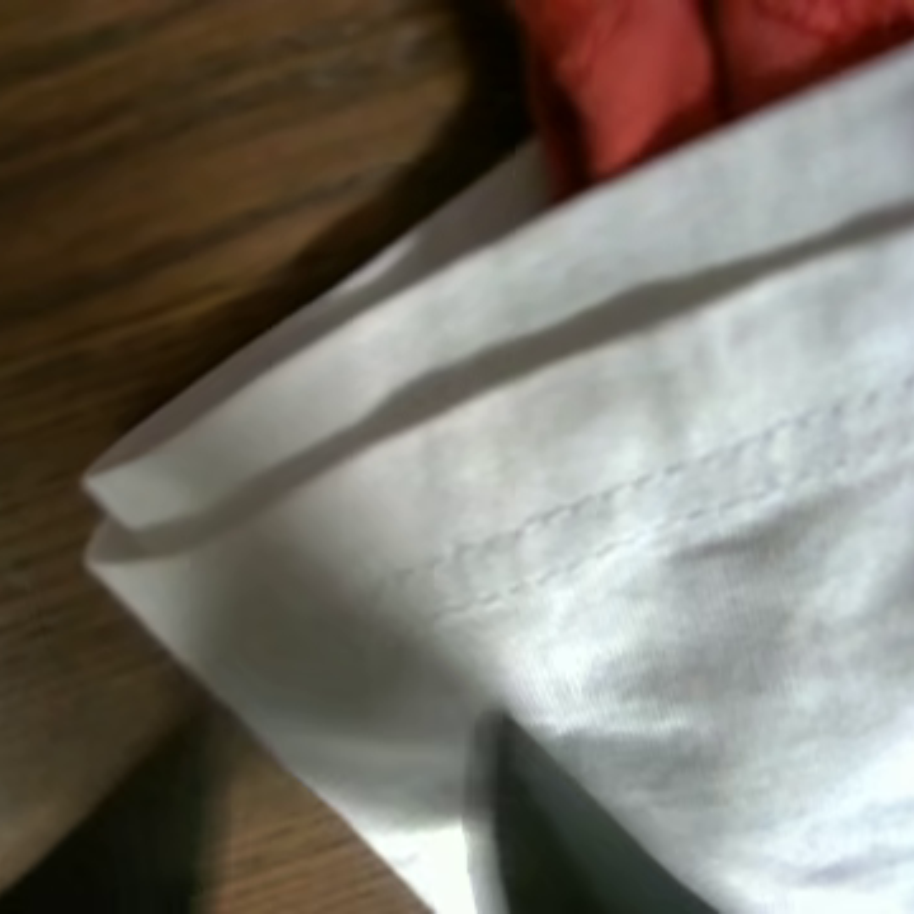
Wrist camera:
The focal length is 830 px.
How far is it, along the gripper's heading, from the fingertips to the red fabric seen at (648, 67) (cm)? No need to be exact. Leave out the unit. 1
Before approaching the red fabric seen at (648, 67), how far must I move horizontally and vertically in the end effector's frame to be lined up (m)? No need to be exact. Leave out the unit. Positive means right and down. (0.03, -0.07)
